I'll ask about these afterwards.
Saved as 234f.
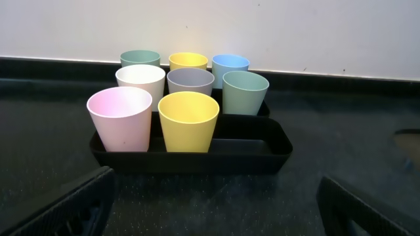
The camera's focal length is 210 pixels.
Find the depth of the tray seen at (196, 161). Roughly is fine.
roughly 26 cm
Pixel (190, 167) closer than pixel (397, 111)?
yes
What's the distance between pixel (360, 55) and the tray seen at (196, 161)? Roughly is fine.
roughly 47 cm
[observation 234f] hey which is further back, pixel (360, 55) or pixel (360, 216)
pixel (360, 55)
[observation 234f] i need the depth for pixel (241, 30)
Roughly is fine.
roughly 44 cm
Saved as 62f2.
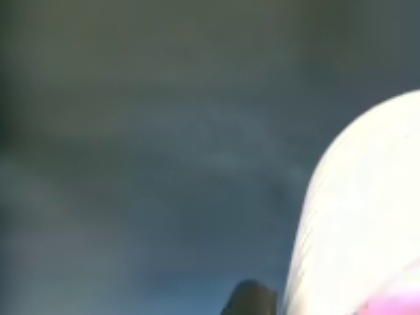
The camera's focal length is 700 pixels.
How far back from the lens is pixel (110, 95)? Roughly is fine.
roughly 33 cm
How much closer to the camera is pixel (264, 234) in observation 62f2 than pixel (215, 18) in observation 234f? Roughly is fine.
9 cm
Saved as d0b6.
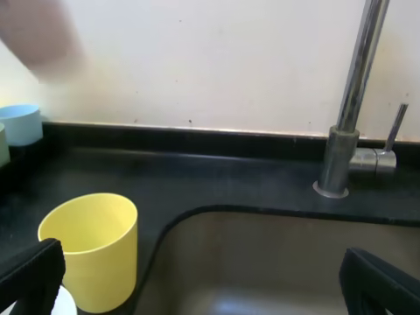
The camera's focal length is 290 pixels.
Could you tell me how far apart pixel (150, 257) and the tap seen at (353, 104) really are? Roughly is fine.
roughly 29 cm
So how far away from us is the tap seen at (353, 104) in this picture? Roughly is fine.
roughly 35 cm
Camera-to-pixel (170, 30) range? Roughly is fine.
roughly 43 cm
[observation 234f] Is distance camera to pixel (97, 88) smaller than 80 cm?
yes
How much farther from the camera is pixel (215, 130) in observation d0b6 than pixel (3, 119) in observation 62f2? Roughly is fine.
17 cm
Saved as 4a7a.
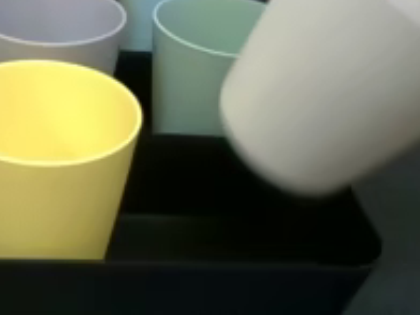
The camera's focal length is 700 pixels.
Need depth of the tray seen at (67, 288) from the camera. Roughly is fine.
roughly 26 cm
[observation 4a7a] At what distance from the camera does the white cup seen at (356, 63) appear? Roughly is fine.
roughly 20 cm
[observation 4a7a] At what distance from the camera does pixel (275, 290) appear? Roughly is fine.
roughly 28 cm
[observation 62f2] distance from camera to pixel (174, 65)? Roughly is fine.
roughly 33 cm
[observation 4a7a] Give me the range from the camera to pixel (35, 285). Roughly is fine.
roughly 26 cm
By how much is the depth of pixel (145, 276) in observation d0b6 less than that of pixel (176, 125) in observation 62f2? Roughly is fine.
5 cm
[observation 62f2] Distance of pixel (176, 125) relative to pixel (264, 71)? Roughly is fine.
roughly 5 cm
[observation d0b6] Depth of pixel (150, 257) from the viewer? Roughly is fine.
roughly 30 cm
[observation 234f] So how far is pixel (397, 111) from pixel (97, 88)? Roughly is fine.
roughly 67 cm
